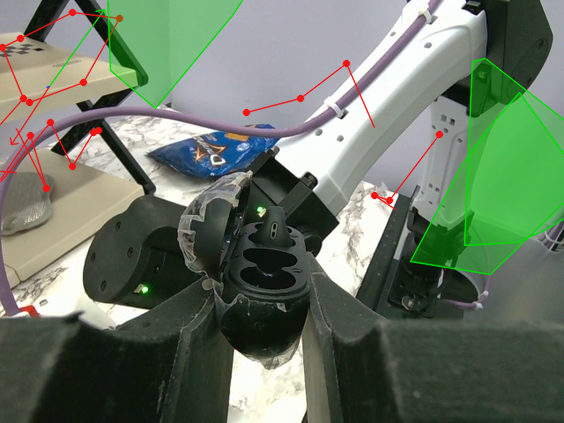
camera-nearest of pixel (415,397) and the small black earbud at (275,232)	Pixel (415,397)
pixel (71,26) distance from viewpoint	27.6 in
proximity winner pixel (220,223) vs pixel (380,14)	Pixel (220,223)
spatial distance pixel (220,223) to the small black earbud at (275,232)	1.6 in
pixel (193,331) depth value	2.7 in
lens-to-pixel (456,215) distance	18.2 in
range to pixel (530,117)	25.8 in
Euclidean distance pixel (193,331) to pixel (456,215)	18.3 in
